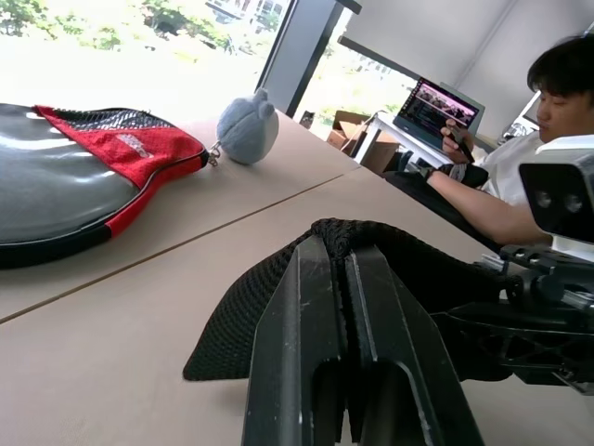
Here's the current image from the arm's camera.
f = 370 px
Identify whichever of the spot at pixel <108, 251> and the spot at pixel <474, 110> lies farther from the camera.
The spot at pixel <474, 110>.

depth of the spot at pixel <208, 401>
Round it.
18 cm.

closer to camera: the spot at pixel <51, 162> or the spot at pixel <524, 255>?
The spot at pixel <524, 255>.

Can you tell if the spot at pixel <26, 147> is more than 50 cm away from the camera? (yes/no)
No.

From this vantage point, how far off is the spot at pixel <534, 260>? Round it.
16 cm.

